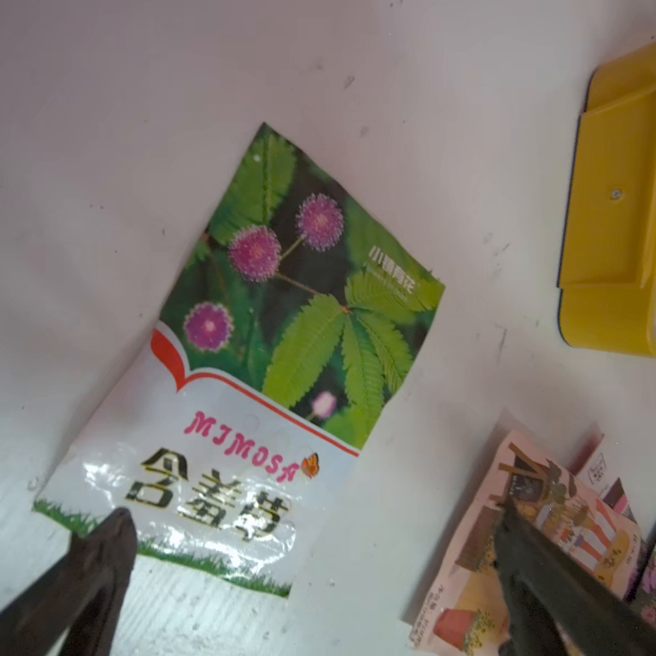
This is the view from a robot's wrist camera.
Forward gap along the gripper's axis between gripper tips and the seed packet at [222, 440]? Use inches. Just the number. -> 1.7
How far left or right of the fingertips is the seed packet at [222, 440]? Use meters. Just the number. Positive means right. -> -0.033
